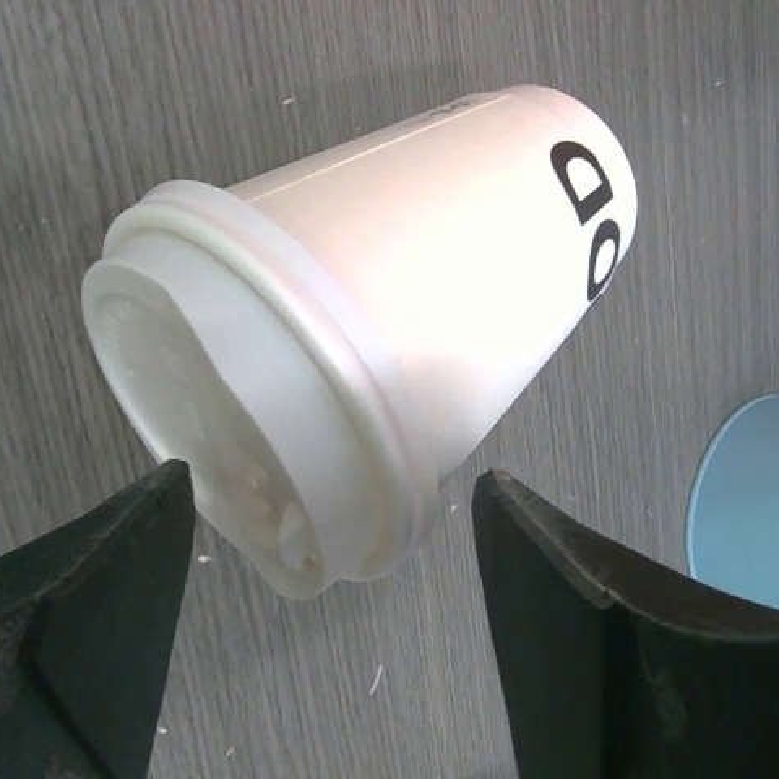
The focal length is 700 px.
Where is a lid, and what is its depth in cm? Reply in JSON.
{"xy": [245, 385], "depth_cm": 10.6}
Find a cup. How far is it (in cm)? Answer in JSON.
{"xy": [331, 307], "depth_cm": 10.5}
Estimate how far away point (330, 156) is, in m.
0.139
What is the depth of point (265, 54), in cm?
18.6
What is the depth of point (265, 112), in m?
0.188
